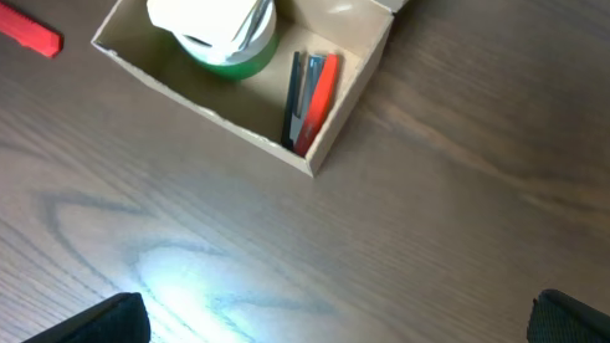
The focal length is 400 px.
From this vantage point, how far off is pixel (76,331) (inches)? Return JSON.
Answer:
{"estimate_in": 3.0}
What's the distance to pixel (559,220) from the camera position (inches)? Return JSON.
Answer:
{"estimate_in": 14.7}
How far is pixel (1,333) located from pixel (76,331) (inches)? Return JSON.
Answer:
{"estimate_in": 16.3}
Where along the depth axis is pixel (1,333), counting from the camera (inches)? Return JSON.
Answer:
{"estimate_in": 15.4}
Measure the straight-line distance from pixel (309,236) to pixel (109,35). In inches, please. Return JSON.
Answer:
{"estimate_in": 9.4}
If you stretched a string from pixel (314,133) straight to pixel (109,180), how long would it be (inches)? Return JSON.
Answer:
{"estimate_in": 8.1}
